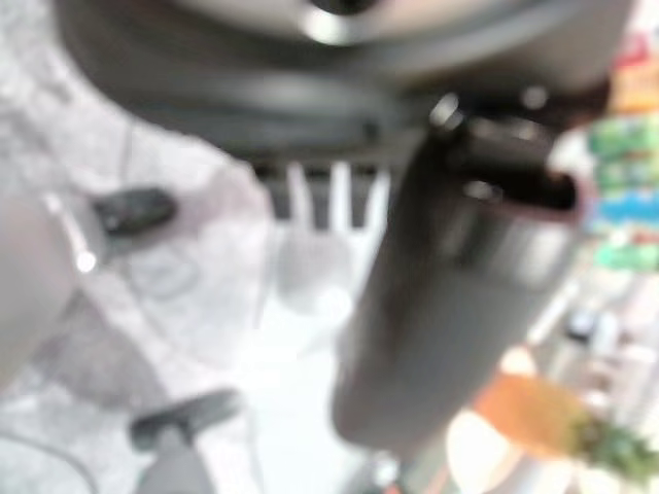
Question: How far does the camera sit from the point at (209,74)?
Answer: The depth is 1.8 inches.

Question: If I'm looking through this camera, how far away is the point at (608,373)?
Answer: The point at (608,373) sits about 27.8 inches away.

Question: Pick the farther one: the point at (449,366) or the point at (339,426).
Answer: Probably the point at (339,426).

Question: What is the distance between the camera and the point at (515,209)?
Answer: Estimated at 1.9 inches.

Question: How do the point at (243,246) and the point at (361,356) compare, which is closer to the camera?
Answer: The point at (361,356), I think.

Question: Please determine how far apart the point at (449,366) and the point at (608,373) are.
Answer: roughly 35.0 inches

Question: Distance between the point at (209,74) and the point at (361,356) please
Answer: I get 2.8 inches.

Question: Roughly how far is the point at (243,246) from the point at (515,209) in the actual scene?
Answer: Estimated: 22.8 inches.

